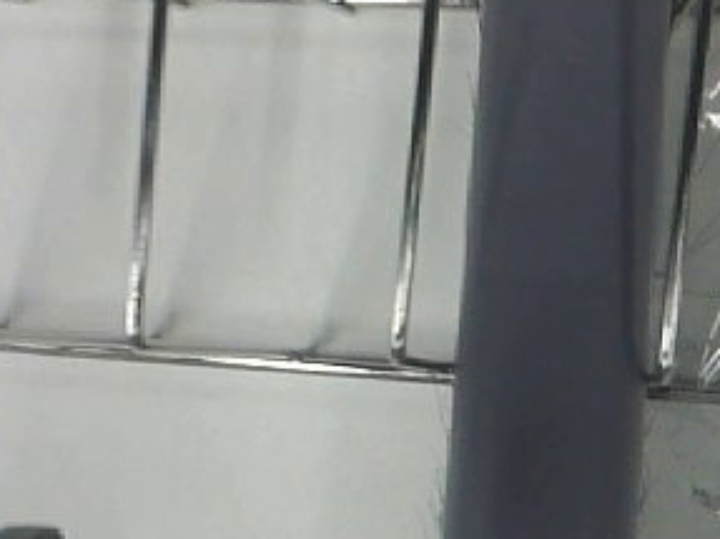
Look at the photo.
In the actual world, the surface at (440,209) is how far from the surface at (206,169)? A rough figure will do. Use a full sentence.
The distance from the surface at (440,209) to the surface at (206,169) is 6 cm.
Please compare the surface at (560,334) and the surface at (440,209) and say which is nearer to the camera. Use a full sentence.
Between the surface at (560,334) and the surface at (440,209), the one that comes first in depth is the surface at (560,334).
Say the depth of the surface at (186,126). A rough figure will do. Use a full sentence.
The camera's distance to the surface at (186,126) comes out to 30 cm.
Give the depth of the surface at (131,99) relative to the camera. A rough figure will do. Use a full sentence.
In camera coordinates, the surface at (131,99) has a depth of 30 cm.
So how far is the surface at (131,99) from the surface at (560,334)? A rough figure will do. Use a full sentence.
In the real scene, the surface at (131,99) and the surface at (560,334) are separated by 15 cm, point to point.
Tell me the distance between the surface at (289,374) and the surface at (186,126). A rough figure will do. Use a full sentence.
The estimated distance from the surface at (186,126) to the surface at (289,374) is 6 cm.
